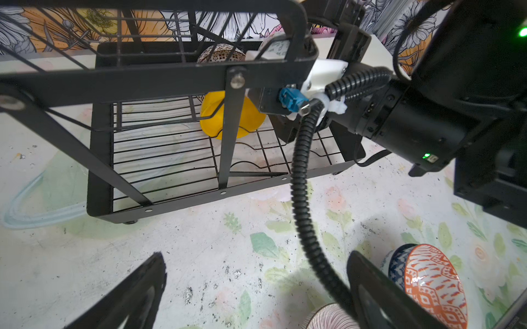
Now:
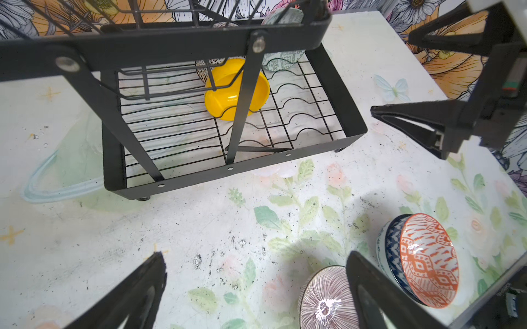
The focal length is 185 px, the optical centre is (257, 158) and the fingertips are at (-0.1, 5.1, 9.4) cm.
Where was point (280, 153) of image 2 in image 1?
[275, 178]
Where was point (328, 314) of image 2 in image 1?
out of view
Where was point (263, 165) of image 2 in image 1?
[259, 188]
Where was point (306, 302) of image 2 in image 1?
out of view
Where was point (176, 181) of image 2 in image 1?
[165, 206]
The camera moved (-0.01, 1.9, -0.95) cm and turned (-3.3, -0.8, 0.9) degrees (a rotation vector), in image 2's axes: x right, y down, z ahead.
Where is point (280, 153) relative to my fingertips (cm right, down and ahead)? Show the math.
In image 1: (275, 178)
Lens distortion: small, but non-square pixels can throw off triangulation
Depth by eye ≈ 29.3 cm
Right of the camera = (x - centre x) × depth / focal length = (280 - 257) × 29.3 / 185 = 3.6 cm
Down from the camera = (y - centre y) × depth / focal length = (153 - 158) × 29.3 / 185 = -0.8 cm
Offset = (right, down, depth) - fingertips = (3.6, -0.8, 29.3) - (-0.1, 5.1, 9.4) = (3.7, -5.9, 19.9) cm
Between the fingers? no
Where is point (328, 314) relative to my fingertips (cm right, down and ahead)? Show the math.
In image 1: out of view, so can't triangulate
Depth by eye ≈ 26.2 cm
Right of the camera ≈ 10.1 cm
Down from the camera ≈ 20.8 cm
Offset = (right, down, depth) - fingertips = (10.1, 20.8, 26.2) - (-0.1, 5.1, 9.4) = (10.2, 15.7, 16.8) cm
Between the fingers? no
